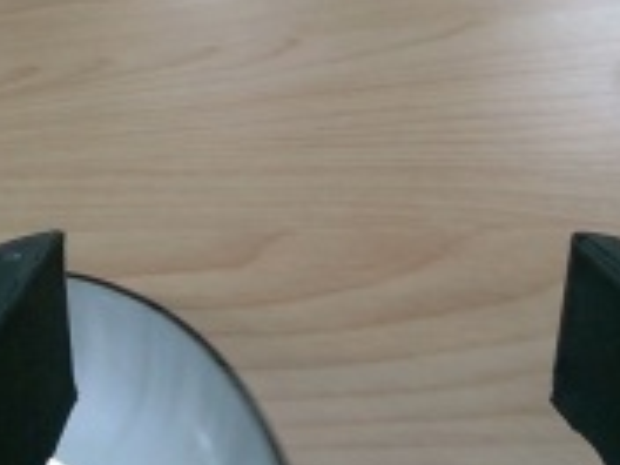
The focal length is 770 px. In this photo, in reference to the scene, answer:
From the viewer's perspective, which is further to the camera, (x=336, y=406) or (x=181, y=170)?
(x=181, y=170)

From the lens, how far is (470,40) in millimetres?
263

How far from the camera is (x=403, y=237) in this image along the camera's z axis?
8.40 inches

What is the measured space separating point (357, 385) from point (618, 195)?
8.5 centimetres

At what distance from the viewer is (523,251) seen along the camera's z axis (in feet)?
0.659

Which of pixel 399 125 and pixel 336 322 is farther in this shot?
pixel 399 125

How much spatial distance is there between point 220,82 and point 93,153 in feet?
0.175

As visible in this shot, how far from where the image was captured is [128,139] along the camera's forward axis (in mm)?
273

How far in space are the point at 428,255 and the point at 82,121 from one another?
0.152 metres

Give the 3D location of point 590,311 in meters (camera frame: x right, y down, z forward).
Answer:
(0.034, 0.010, 0.096)

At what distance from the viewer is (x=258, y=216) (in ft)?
0.759

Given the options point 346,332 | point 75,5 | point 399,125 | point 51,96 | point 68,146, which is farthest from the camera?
point 75,5

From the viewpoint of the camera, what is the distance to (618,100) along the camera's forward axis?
229mm

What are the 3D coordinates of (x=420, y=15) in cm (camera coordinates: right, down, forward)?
(4.0, -7.8, 28.0)

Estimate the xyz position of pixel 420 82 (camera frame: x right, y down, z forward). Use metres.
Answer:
(0.036, -0.049, 0.255)

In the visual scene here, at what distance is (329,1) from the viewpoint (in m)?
0.302

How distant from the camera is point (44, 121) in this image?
295mm

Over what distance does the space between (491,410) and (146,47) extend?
21.1 centimetres

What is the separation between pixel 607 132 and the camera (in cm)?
22.2

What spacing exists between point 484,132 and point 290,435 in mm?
109

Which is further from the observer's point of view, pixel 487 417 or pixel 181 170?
pixel 181 170

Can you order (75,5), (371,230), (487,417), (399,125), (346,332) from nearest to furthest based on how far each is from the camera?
(487,417), (346,332), (371,230), (399,125), (75,5)

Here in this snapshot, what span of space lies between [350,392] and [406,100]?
107mm
